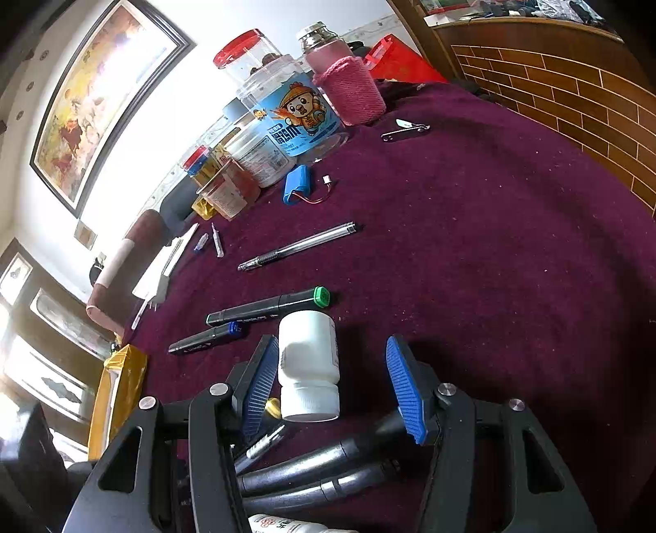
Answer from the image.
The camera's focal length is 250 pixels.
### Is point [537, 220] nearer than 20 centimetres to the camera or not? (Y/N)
Y.

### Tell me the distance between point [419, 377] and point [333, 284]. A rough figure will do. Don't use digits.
Eleven centimetres.

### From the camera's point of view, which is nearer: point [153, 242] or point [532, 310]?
Point [532, 310].

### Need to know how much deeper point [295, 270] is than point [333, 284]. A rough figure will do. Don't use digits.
Four centimetres.

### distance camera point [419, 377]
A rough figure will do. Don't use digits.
Eight centimetres.

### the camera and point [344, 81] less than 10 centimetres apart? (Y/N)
N.

